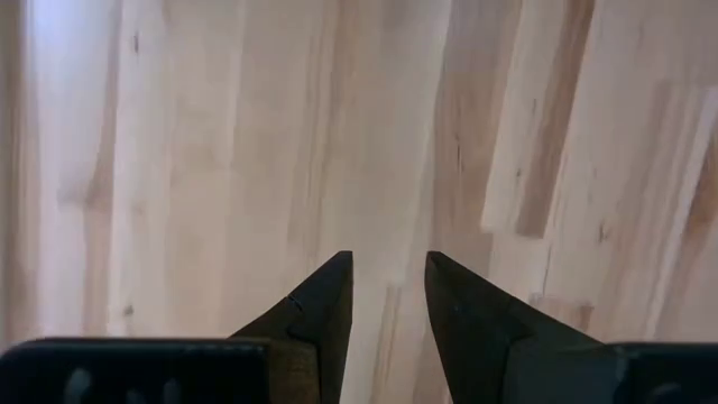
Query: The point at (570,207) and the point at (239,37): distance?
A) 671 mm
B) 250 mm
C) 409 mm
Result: B
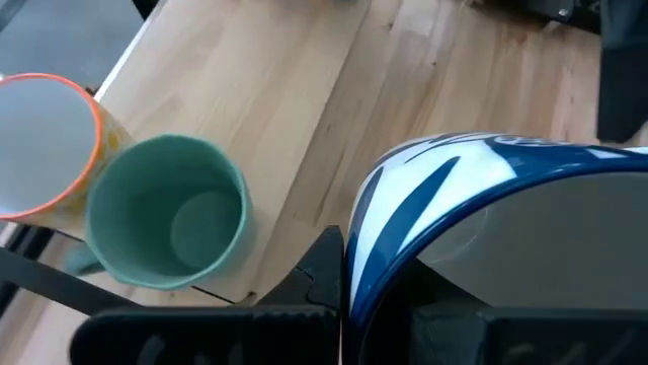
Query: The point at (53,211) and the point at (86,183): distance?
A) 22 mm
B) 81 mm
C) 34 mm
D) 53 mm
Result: A
